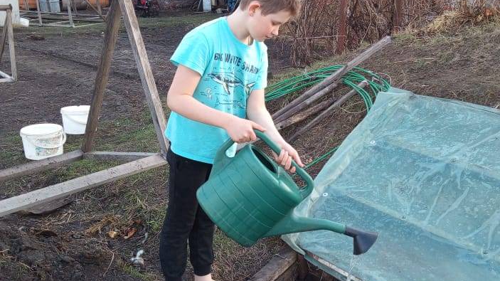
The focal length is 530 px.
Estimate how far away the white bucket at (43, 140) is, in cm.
406.6
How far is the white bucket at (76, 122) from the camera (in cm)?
471.9
